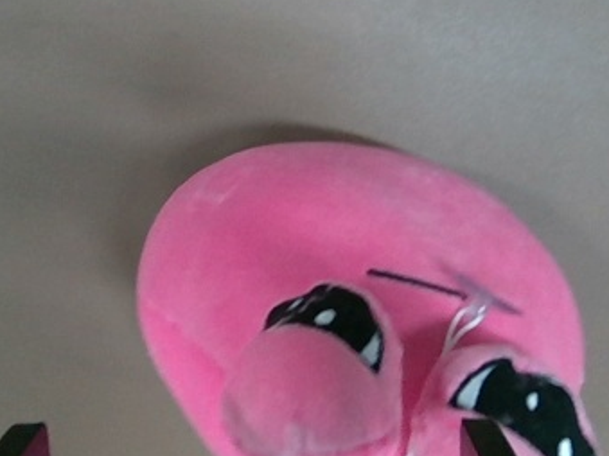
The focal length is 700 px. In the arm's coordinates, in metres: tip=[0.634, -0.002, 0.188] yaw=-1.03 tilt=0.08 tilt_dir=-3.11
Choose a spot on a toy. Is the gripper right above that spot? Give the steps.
Toy: at (344, 302)
Where the gripper would land: (258, 425)
Error right in the picture: about 0.022 m
Error up in the picture: about 0.021 m
Picture right, in the arm's axes = (cos(yaw), sin(yaw)) = (cos(-1.03), sin(-1.03)) = (0.515, -0.857)
Picture up, in the arm's axes = (-sin(yaw), cos(yaw)) = (0.857, 0.515)
Move = error right * picture right + error up * picture up = 0.022 * (0.515, -0.857) + 0.021 * (0.857, 0.515) = (0.029, -0.008) m
Goal = tip + move = (0.634, -0.002) + (0.029, -0.008) = (0.663, -0.010) m
Distance to move = sqrt(0.029^2 + (-0.008)^2) = 0.030 m
Lined up (within 0.02 m)? 0.030 >= 0.02, so no
